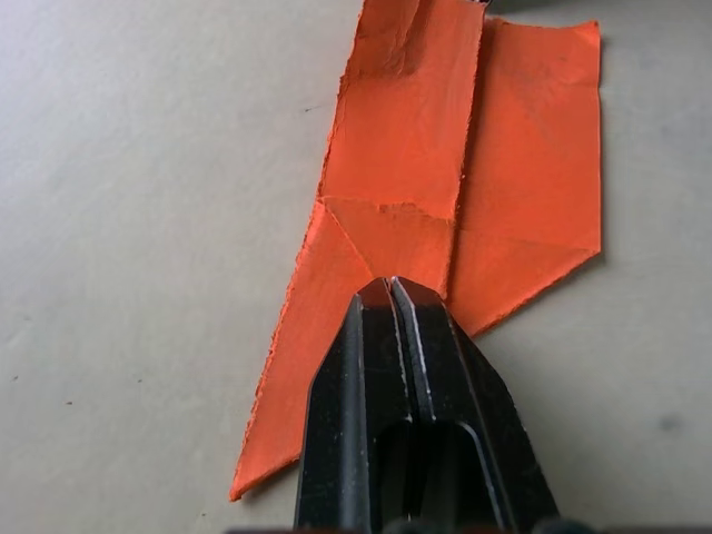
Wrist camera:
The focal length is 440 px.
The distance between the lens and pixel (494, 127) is 12 centimetres.
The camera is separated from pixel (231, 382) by 10 centimetres.
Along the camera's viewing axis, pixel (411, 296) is 9 centimetres out.
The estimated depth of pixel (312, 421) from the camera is 6 centimetres.
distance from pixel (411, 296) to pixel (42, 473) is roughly 9 centimetres
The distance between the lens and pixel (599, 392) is 9 centimetres.
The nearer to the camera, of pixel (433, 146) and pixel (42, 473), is pixel (42, 473).
